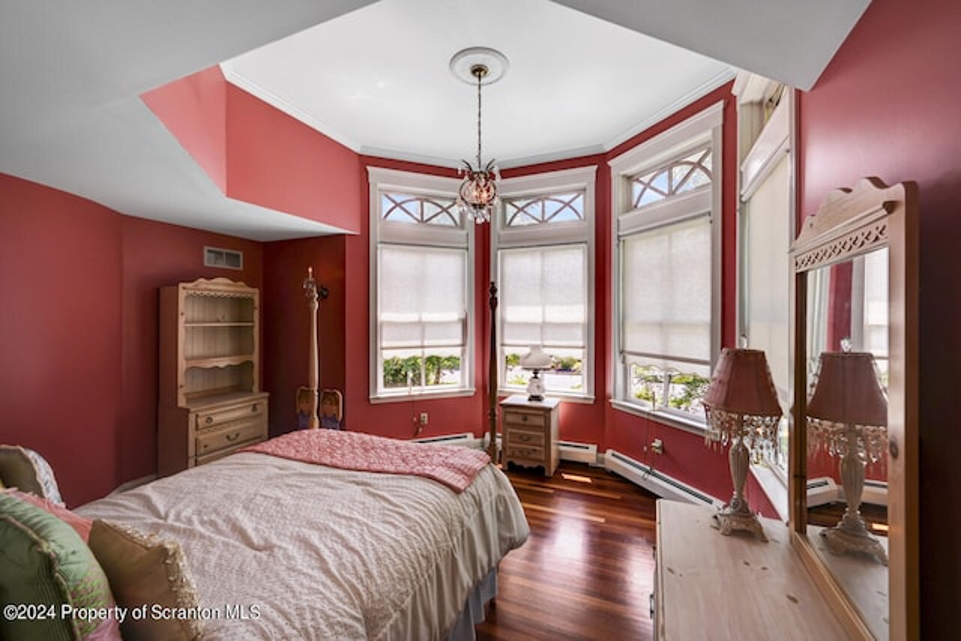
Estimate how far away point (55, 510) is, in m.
1.10
